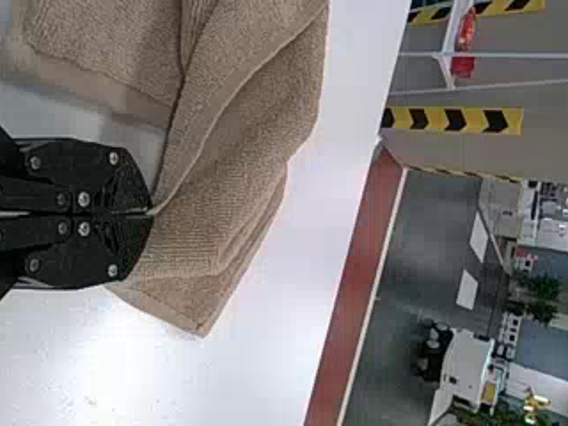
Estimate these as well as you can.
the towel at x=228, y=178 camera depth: 25.9 centimetres.
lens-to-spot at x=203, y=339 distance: 28.3 centimetres.
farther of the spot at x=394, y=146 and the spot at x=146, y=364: The spot at x=394, y=146.
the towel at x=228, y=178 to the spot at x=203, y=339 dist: 12.1 centimetres.
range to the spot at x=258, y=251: 31.9 centimetres.
